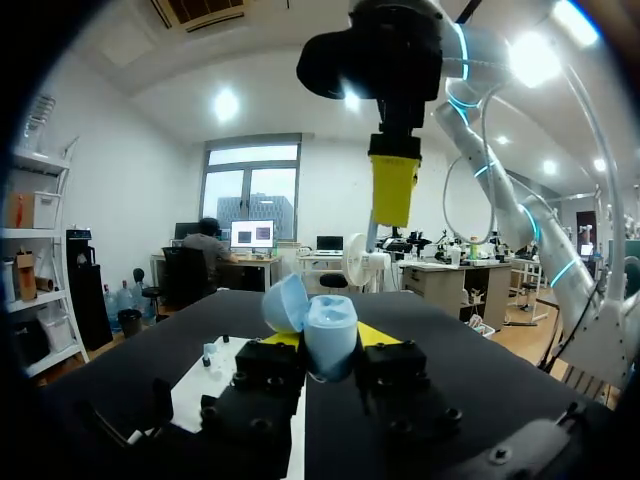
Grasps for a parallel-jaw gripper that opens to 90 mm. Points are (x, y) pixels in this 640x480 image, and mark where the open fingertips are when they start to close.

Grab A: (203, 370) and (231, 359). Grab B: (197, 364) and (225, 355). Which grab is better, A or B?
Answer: B

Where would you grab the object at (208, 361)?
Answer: [[202, 352], [218, 368]]

